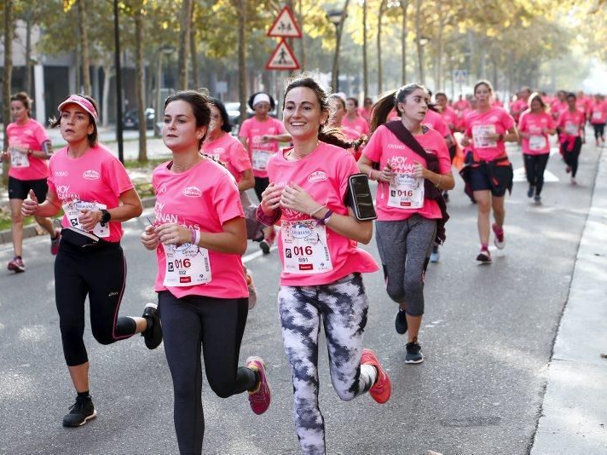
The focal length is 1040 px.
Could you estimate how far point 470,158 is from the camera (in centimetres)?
1143

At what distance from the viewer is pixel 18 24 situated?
59.6 m

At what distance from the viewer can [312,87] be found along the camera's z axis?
4696 millimetres

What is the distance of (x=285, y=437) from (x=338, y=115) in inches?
231

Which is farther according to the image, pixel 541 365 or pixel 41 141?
pixel 41 141

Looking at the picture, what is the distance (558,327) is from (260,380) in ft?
12.4

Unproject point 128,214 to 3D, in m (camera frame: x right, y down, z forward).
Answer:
(-0.95, -0.07, 5.65)

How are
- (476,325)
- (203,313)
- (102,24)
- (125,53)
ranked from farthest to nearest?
(125,53), (102,24), (476,325), (203,313)

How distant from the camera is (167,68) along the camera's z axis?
67312 millimetres

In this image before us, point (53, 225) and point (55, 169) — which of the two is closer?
point (55, 169)

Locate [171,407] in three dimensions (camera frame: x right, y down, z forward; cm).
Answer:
(-75, 103, 595)

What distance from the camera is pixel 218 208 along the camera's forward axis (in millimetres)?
4482

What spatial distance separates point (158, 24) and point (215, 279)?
42181 millimetres

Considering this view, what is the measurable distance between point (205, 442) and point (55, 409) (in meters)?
1.09

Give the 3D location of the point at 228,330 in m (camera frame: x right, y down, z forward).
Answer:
(-0.33, 0.45, 4.51)

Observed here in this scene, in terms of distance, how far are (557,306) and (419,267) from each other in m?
2.72

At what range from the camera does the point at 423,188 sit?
6.97 metres

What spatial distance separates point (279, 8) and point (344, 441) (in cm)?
3373

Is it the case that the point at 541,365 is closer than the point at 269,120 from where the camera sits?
Yes

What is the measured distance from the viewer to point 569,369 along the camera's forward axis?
6775 millimetres

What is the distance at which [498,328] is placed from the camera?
8.11 m

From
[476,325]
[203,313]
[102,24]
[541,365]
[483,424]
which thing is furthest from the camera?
[102,24]

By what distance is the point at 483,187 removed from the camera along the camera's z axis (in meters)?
11.4
